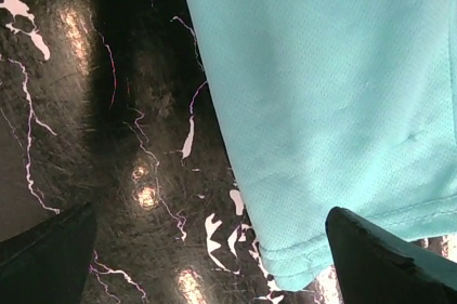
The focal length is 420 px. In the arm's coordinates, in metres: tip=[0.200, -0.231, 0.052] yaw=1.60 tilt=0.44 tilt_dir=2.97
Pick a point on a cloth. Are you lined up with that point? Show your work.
Cloth: at (380, 39)
Spot straight below the gripper: (203, 166)
Error right in the image ≈ 0.066 m
Error up in the image ≈ 0.057 m
Image right, in the arm's axes = (cos(yaw), sin(yaw)) = (cos(1.60), sin(1.60)) = (-0.029, 1.000)
Image up, in the arm's axes = (-sin(yaw), cos(yaw)) = (-1.000, -0.029)
Move = error right × image right + error up × image up = 0.066 × (-0.029, 1.000) + 0.057 × (-1.000, -0.029) = (-0.059, 0.064) m
Target = tip + move = (0.200, -0.231) + (-0.059, 0.064) = (0.141, -0.167) m
Distance to move = √((-0.059)² + 0.064²) = 0.087 m
Lined up (within 0.02 m)? 0.087 ≥ 0.02, so no
